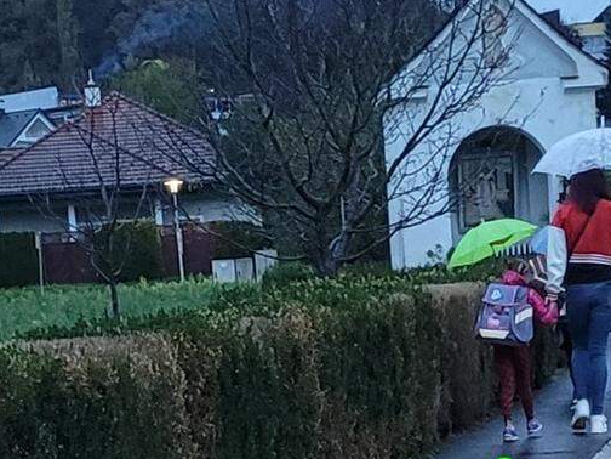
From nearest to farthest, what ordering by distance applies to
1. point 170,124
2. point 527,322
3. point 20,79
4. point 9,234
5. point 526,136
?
point 527,322, point 170,124, point 526,136, point 9,234, point 20,79

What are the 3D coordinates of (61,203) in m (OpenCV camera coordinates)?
(-8.57, -0.91, 57.46)

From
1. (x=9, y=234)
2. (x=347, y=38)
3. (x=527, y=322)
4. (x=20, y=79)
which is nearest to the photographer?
(x=527, y=322)

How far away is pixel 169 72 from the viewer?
22.2 metres

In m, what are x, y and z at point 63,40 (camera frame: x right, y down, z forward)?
(-5.54, -4.34, 37.62)

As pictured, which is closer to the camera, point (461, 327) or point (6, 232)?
point (461, 327)

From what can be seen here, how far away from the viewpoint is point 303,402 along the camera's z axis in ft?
31.0

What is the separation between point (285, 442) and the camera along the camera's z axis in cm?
924

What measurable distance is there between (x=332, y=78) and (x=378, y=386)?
18.7 ft

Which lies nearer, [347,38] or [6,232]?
[347,38]

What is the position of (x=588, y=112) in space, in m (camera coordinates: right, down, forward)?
(5.97, -2.48, 33.36)

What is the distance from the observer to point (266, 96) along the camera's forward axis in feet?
51.8

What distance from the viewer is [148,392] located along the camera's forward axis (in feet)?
24.7

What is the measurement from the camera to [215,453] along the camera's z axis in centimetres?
839

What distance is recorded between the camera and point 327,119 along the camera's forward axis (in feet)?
51.7

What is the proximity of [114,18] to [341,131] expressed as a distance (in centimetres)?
2762

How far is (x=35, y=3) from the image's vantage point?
6015 centimetres

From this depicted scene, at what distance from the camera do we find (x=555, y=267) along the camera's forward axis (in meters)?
11.8

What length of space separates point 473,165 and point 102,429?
2033 centimetres

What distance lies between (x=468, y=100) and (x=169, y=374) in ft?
32.3

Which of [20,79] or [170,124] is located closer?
[170,124]

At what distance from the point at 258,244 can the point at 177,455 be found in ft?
63.5

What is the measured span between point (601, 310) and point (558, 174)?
4.84 meters
